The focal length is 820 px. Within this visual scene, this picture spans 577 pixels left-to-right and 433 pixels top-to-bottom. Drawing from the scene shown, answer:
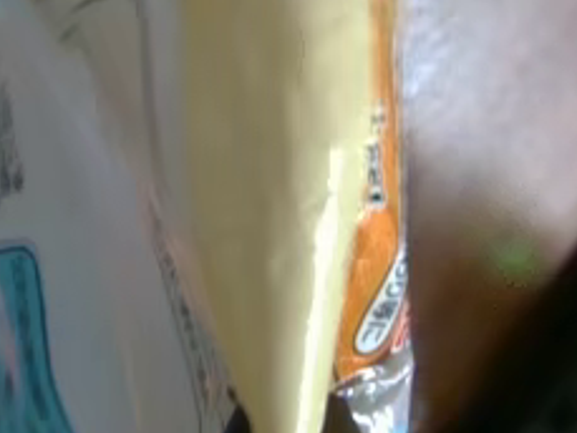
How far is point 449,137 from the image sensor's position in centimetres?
34.9

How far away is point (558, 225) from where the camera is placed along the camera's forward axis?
0.414m

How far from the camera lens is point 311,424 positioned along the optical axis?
0.080 meters

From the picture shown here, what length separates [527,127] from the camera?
376 mm

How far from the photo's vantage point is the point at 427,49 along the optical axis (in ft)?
1.067

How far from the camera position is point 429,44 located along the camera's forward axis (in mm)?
325

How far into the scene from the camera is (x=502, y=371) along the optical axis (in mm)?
424
